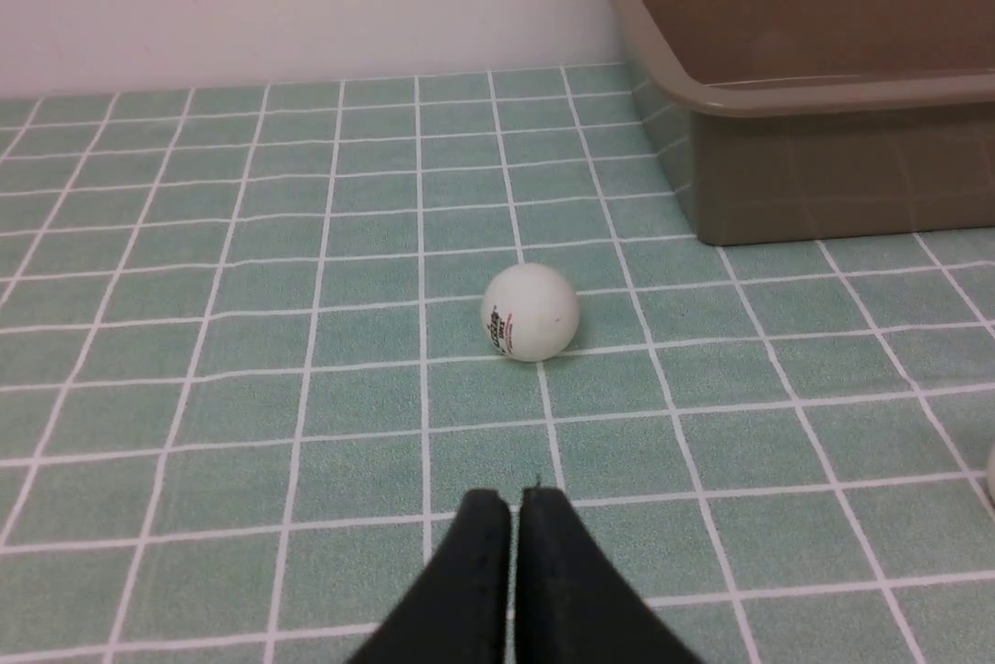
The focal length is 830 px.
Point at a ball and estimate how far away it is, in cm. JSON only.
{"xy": [531, 312], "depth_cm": 31.4}
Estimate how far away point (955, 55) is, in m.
0.514
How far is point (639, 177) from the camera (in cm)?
45.3
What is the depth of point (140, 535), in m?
0.275
